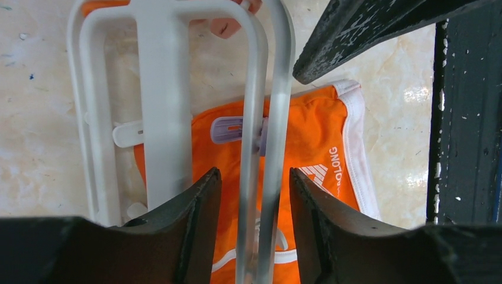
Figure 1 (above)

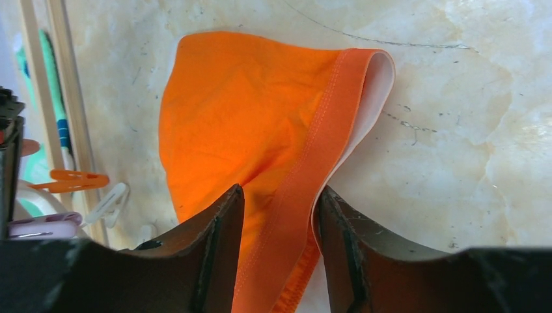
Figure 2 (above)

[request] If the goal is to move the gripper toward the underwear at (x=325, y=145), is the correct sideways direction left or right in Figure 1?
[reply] right
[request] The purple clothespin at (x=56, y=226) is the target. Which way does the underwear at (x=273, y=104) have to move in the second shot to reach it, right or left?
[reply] left
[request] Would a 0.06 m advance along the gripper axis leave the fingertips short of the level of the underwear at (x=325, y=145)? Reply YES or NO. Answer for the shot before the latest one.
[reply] NO.
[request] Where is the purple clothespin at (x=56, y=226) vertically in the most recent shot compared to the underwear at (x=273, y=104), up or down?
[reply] down
